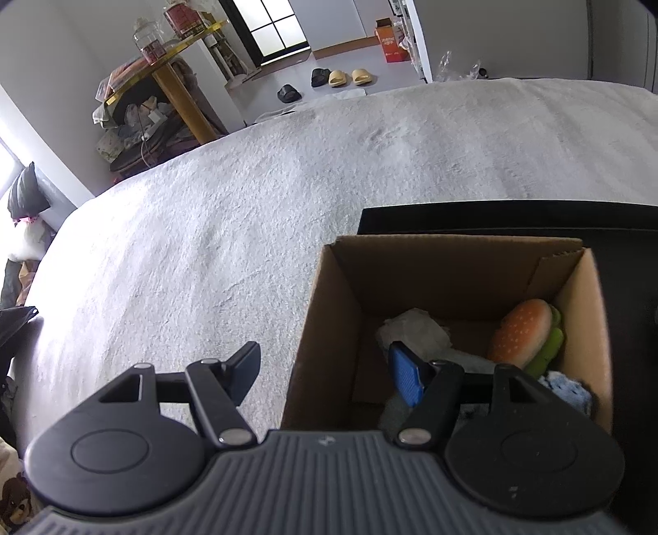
Question: Range to the spot at <378, 28>? No need to be exact.
Answer: about 1.35 m

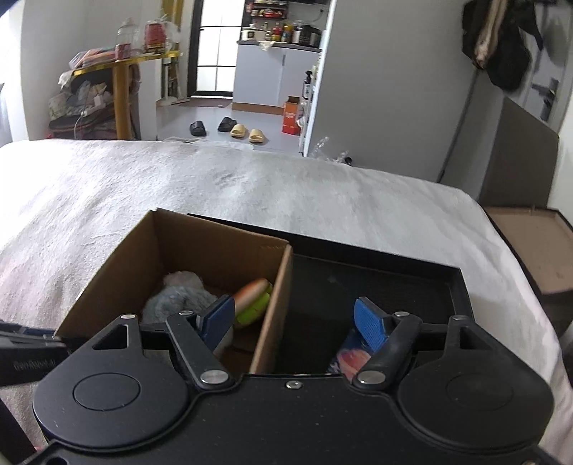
Question: Range to the spot at <241, 299>? No need to be exact.
Answer: about 0.23 m

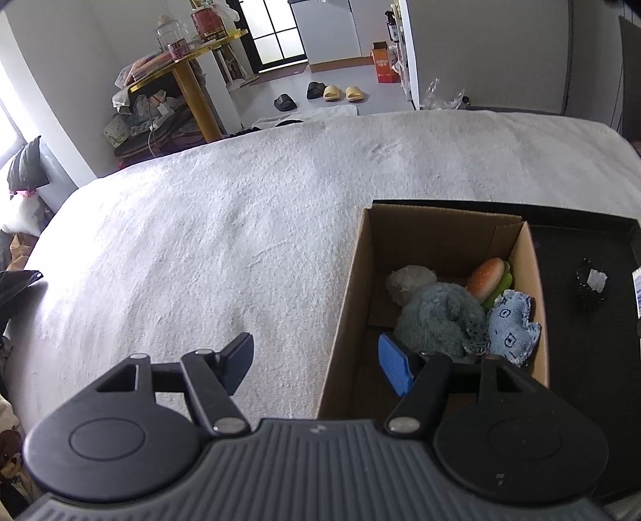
Question: Range to the spot at <552, 189>? No need to be exact.
Answer: about 0.33 m

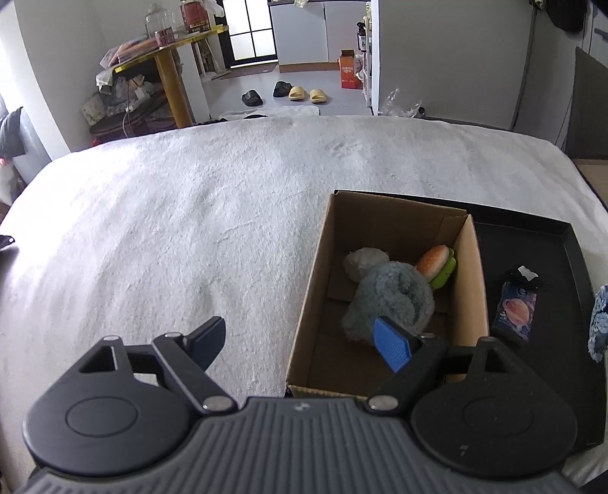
Question: Range to the spot at <365, 321>? No need to be exact.
Answer: about 0.23 m

